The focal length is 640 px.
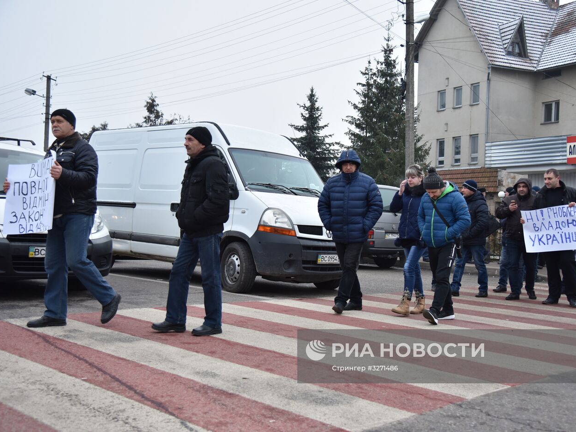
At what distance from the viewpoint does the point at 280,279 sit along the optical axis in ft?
31.1

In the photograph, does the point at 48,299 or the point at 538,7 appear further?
the point at 538,7

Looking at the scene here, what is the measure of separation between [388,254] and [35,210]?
32.8 feet

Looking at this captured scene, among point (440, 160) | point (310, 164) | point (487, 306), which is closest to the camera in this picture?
point (487, 306)

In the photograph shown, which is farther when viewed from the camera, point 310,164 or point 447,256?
point 310,164

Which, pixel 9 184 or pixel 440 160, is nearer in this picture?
pixel 9 184

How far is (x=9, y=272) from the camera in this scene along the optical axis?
728 cm

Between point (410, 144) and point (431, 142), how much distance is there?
20.6 m

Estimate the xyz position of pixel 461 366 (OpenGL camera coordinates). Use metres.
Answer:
(1.38, -1.20, -5.05)

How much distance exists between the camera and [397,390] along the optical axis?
428 cm

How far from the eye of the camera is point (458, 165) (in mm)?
37545

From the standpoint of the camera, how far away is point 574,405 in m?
4.03

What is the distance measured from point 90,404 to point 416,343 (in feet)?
10.4

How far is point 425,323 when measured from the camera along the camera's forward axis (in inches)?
282

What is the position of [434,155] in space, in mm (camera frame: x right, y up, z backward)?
(9111, 3771, -39528)

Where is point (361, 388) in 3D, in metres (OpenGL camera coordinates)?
(0.50, -1.16, -4.29)

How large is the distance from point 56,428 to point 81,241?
2.78 metres

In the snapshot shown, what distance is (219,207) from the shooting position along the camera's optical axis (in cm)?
574

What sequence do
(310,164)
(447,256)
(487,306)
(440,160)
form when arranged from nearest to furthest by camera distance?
(447,256) < (487,306) < (310,164) < (440,160)

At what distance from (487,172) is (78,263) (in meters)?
30.9

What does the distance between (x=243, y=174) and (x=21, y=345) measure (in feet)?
16.6

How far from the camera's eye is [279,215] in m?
9.08

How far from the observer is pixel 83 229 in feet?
19.5
